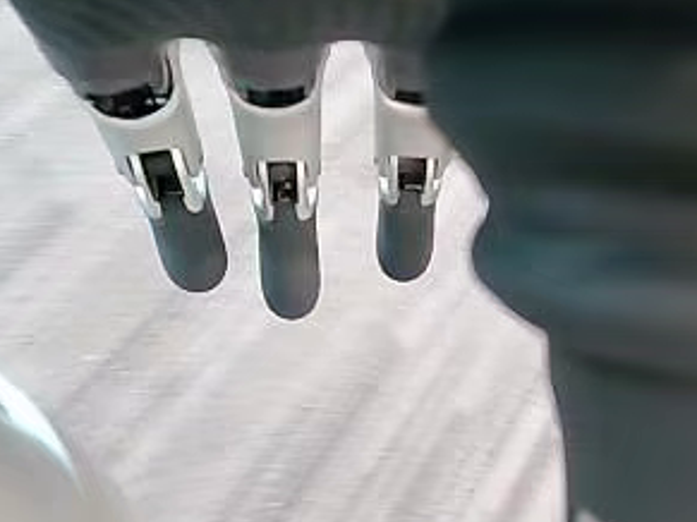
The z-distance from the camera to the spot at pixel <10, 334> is 51.7 centimeters.
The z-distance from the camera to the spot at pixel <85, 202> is 58.2 centimeters.
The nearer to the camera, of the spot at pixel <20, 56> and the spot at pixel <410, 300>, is the spot at pixel <20, 56>.
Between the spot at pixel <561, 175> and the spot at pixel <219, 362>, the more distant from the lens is the spot at pixel <219, 362>.
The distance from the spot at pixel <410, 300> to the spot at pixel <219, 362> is 23.3 centimeters.
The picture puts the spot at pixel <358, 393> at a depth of 67.7 centimeters.
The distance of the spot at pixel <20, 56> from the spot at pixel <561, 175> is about 61.8 centimeters.
